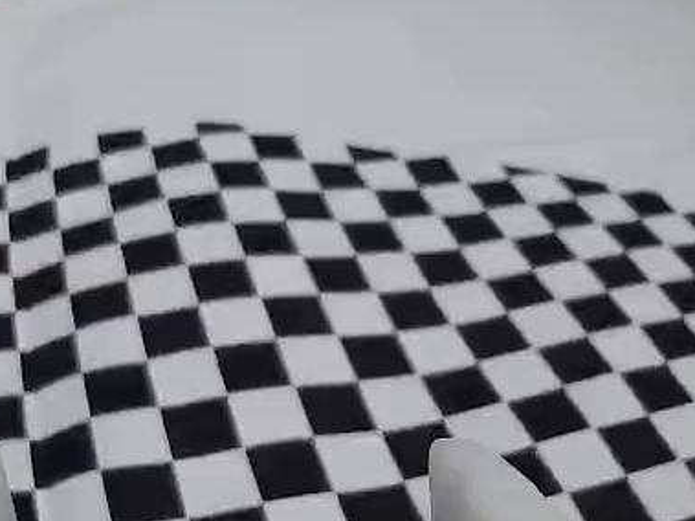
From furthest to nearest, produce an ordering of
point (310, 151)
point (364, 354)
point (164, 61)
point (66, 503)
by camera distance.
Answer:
1. point (164, 61)
2. point (310, 151)
3. point (364, 354)
4. point (66, 503)

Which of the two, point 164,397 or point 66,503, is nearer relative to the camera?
point 66,503

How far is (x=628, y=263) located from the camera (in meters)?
0.360

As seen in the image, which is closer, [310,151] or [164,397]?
[164,397]

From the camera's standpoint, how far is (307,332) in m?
0.312

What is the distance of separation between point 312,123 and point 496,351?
0.150 meters

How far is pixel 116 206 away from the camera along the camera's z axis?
35.9cm

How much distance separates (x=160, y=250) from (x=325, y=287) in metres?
0.057

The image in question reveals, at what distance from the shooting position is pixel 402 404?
0.292 metres

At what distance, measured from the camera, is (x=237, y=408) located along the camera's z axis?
11.15 inches

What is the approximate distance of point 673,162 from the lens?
0.426 metres

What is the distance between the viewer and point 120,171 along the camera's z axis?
0.377 metres

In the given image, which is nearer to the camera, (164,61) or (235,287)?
(235,287)

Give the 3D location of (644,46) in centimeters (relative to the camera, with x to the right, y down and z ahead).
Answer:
(16.6, -12.1, 53.1)

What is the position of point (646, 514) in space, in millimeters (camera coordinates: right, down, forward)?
(82, 69, 260)

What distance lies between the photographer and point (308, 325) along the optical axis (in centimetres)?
31.5

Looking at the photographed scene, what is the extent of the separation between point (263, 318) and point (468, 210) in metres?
0.105

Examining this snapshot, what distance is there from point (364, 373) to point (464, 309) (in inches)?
1.89

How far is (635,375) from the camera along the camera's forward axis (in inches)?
12.12

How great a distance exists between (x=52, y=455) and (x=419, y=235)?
0.519 feet

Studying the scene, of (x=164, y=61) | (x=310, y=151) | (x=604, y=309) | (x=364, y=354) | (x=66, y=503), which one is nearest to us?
(x=66, y=503)

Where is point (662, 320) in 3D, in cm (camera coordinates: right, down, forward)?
(10.9, 2.0, 33.3)

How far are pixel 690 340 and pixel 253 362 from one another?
0.480 ft
